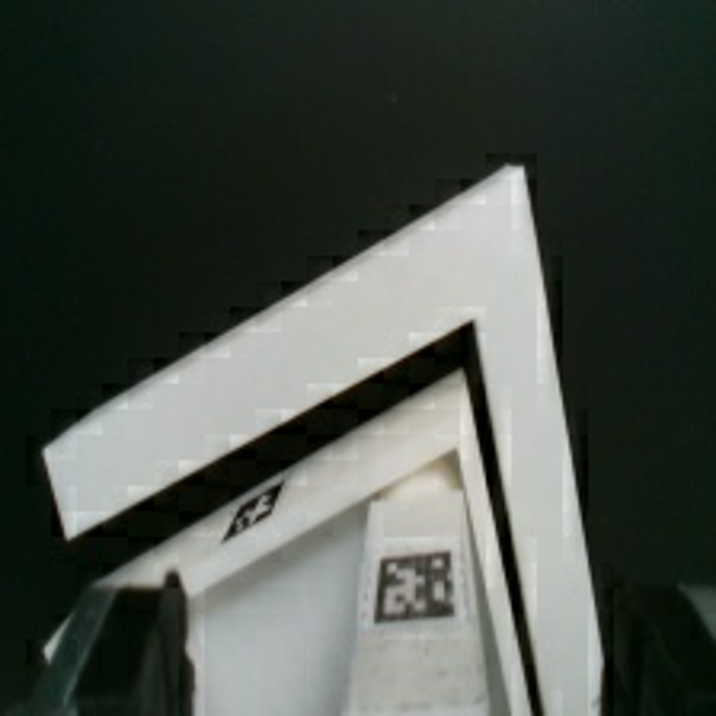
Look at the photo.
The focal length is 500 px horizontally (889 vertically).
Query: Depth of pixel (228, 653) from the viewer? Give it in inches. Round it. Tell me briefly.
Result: Measured from the camera, pixel (228, 653) is 8 inches away.
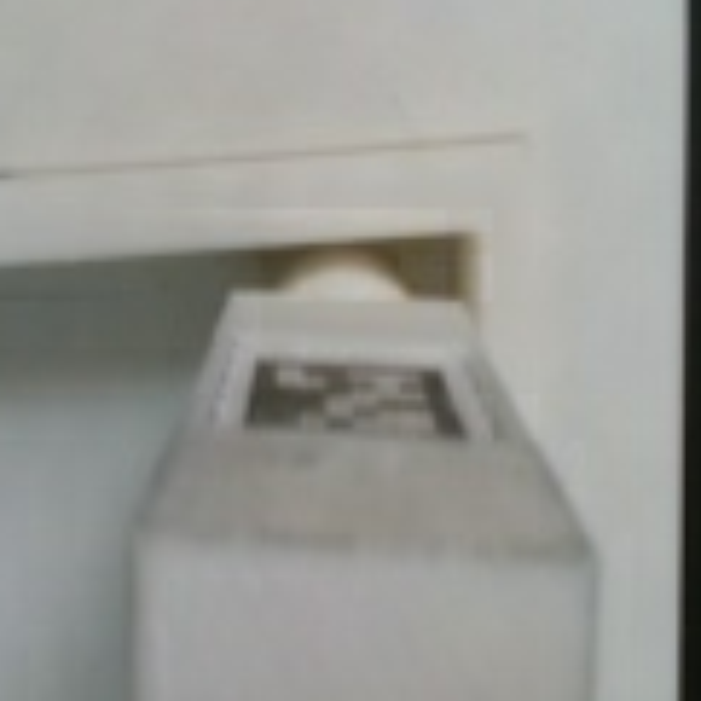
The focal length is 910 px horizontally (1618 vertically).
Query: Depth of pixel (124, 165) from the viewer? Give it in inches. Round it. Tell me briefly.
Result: Measured from the camera, pixel (124, 165) is 5 inches away.
